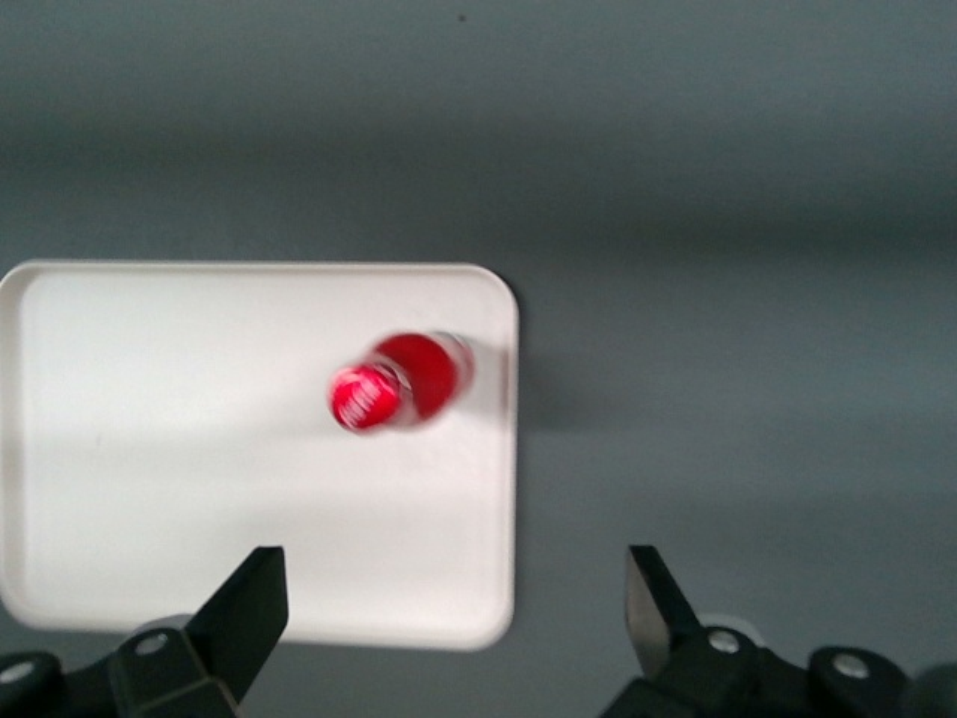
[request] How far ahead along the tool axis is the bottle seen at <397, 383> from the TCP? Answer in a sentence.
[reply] The axial distance from the jaws to the bottle seen at <397, 383> is 0.100 metres.
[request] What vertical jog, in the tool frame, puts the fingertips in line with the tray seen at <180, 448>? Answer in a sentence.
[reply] The up/down offset of the tray seen at <180, 448> from the tool axis, in gripper coordinates, is 0.043 metres down.
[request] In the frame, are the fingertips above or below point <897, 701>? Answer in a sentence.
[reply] In the frame, the fingertips are above point <897, 701>.
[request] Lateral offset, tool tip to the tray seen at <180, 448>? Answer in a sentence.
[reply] In the left-right direction, the tray seen at <180, 448> is displaced from the claw by 0.211 metres to the left.
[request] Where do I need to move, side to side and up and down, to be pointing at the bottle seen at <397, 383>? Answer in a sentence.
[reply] The planar move that aligns the end effector with the bottle seen at <397, 383> is 0.029 metres to the left and 0.030 metres up.
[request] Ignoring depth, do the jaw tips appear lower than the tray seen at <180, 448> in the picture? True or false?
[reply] True.
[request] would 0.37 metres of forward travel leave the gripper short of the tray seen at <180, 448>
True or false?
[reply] false
